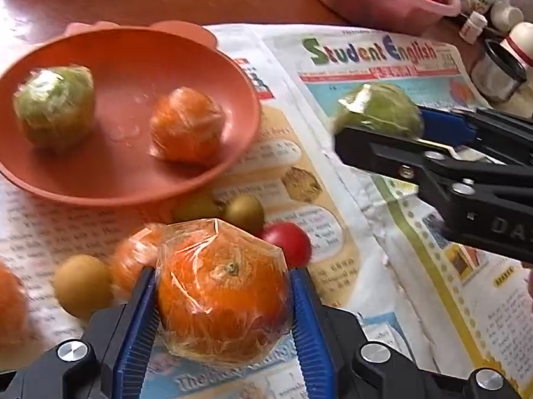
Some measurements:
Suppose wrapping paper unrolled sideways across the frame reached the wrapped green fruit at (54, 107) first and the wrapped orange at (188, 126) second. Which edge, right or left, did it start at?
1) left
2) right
1
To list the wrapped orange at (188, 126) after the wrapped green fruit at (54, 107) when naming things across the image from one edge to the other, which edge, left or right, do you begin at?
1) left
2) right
1
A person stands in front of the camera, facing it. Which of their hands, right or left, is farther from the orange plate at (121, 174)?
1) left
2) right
1
